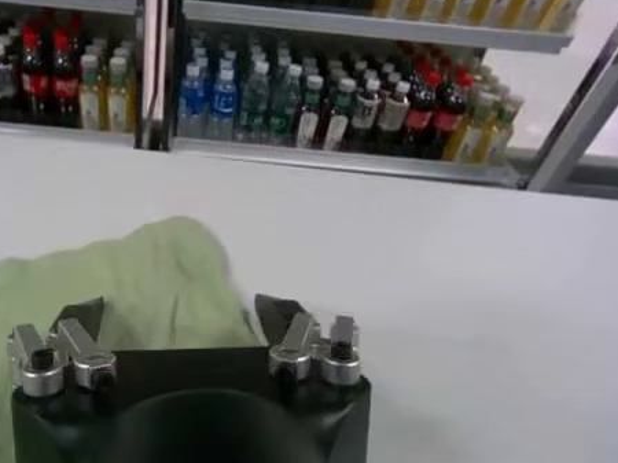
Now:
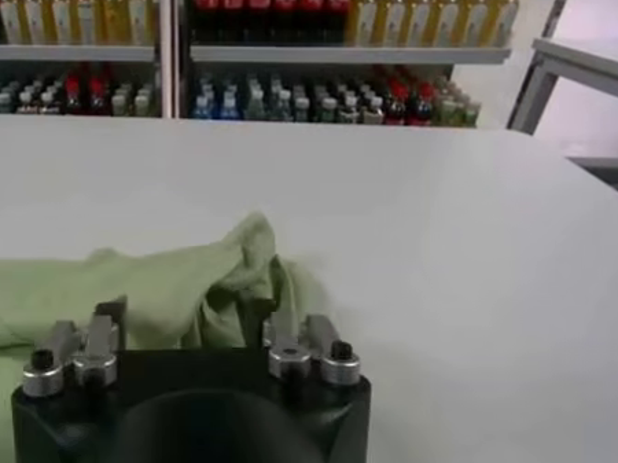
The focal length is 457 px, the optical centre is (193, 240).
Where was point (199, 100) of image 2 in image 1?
[190, 69]
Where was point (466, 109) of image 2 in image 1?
[503, 103]
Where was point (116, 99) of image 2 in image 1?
[85, 60]
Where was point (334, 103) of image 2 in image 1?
[352, 85]
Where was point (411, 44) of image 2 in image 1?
[455, 20]
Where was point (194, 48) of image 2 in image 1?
[187, 2]
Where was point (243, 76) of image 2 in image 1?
[245, 40]
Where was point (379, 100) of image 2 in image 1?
[406, 87]
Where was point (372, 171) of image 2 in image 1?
[527, 314]
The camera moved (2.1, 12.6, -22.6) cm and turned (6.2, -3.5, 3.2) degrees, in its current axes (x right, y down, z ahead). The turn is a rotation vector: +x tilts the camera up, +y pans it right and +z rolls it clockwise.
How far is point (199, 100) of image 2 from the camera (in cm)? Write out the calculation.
Match in image 1: (190, 69)
Lens distortion: small
Without the rotation = (190, 69) rotated by (-6.2, 3.5, -3.2) degrees = (210, 123)
Shift in y = 123 - 100 = 23 px
Pixels from centre = 123 - 240 = -117 px
Depth = (focal length * move down - pixels from centre * move ahead) / shift = (457 * 12.6 - (-117) * (-22.6)) / 23 = (5758.2 - 2644.2) / 23 = 3114 / 23 = 135.4 cm
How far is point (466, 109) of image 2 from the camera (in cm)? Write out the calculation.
Match in image 1: (503, 103)
Lens distortion: small
Without the rotation = (503, 103) rotated by (-6.2, 3.5, -3.2) degrees = (529, 133)
Shift in x = 529 - 466 = 63 px
Pixels from centre = 529 - 193 = 336 px
Depth = (focal length * move right - pixels from centre * move ahead) / shift = (457 * 2.1 - 336 * (-22.6)) / 63 = (959.7 - (-7593.6)) / 63 = 8553.3 / 63 = 135.8 cm
